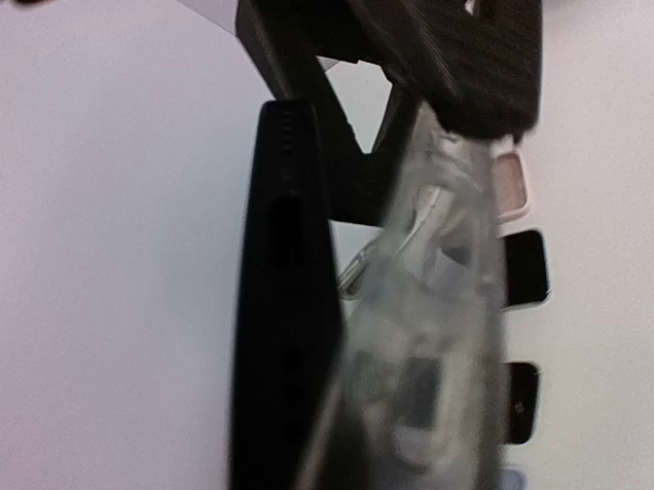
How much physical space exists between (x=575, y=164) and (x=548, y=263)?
0.340 feet

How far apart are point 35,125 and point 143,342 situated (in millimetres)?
378

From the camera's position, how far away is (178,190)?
54.8cm

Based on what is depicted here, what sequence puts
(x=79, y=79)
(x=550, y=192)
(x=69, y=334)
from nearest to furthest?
1. (x=550, y=192)
2. (x=69, y=334)
3. (x=79, y=79)

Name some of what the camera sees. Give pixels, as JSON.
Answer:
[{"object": "case", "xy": [439, 338]}]

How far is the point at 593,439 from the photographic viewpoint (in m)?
0.187

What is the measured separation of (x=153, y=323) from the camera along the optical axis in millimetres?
480

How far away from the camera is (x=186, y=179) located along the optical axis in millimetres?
561

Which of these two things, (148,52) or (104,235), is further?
(148,52)

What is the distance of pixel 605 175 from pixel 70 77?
29.01 inches

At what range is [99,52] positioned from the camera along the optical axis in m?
0.462

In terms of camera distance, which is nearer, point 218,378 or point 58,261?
point 58,261

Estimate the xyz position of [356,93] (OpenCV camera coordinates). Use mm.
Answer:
(56, -282, 611)

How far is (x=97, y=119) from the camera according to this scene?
0.457 m

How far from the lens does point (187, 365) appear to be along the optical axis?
0.503 m

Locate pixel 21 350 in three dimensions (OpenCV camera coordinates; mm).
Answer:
(-411, 146, 331)

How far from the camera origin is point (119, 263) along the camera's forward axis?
459mm

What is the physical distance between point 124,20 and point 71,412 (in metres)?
0.689
